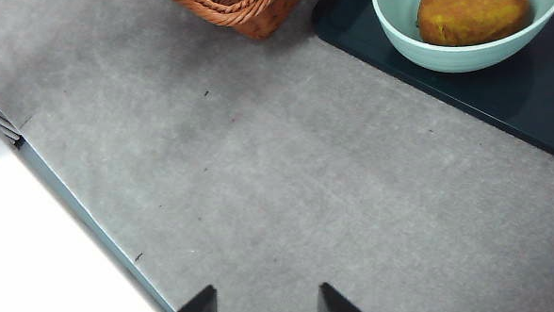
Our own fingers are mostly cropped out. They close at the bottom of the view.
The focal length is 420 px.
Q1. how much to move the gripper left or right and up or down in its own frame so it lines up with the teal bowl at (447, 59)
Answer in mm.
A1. To center the teal bowl at (447, 59) on the tool axis, the gripper moves 115mm to the right and 55mm up.

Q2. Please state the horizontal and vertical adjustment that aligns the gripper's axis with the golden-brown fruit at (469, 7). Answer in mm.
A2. Move the gripper 134mm to the right and 87mm up.

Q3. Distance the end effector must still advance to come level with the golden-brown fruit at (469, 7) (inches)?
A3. 8.0in along the approach axis.

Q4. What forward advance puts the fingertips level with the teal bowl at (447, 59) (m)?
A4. It's 0.181m.

